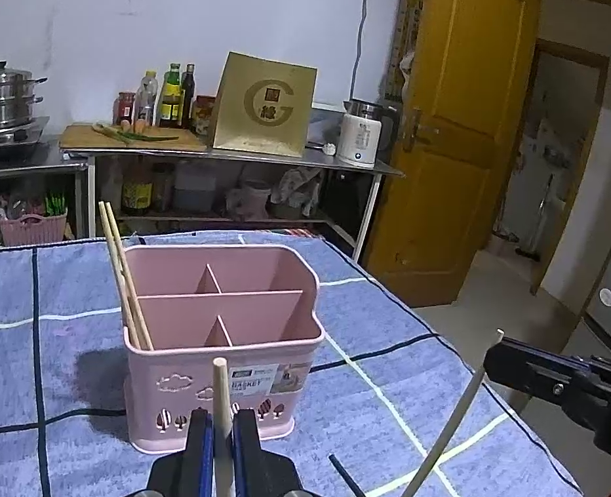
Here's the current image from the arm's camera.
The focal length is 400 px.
The estimated depth of the steel counter at pixel column 231, row 157 from the camera is 117.9 cm.
Looking through the camera, the steamer pot at pixel column 1, row 98 is about 90.8 cm away.
In terms of distance to the camera, between the pink divided utensil basket at pixel column 296, row 390 and the kettle at pixel column 362, row 138 the larger belongs to the kettle.
